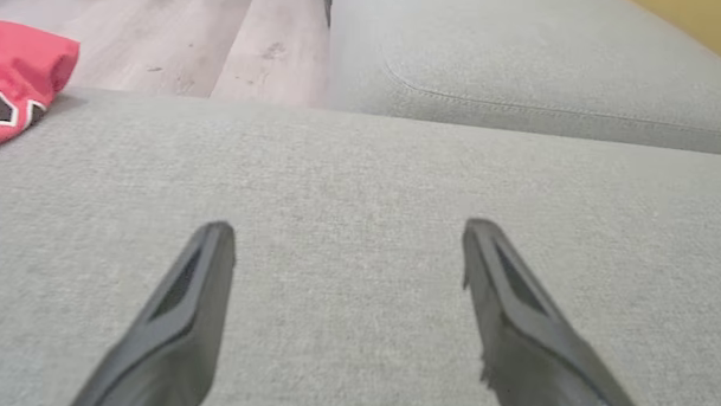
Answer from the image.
Which is closer to where the photo was taken from, the spot at pixel (304,88) or the spot at pixel (656,355)? Answer: The spot at pixel (656,355) is the nearer one.
Which is closer to where the photo was taken from, the spot at pixel (37,143) or the spot at pixel (497,291)? Answer: The spot at pixel (497,291) is the nearer one.
Which is closer to where the photo was taken from, the spot at pixel (362,198) or the spot at pixel (261,310)? Answer: The spot at pixel (261,310) is the nearer one.
quick q: the spot at pixel (43,96) under 50 cm from the cam? Yes or no? Answer: yes
